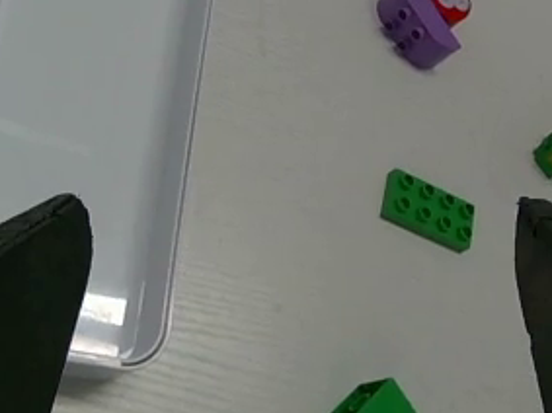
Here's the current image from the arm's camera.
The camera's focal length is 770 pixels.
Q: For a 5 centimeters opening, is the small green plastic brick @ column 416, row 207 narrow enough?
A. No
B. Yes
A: B
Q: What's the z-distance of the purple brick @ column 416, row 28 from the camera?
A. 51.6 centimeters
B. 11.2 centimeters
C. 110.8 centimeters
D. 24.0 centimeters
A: A
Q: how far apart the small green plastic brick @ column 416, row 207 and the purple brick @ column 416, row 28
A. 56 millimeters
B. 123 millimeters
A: B
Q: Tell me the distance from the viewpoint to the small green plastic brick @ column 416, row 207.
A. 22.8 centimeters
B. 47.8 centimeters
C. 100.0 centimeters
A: B
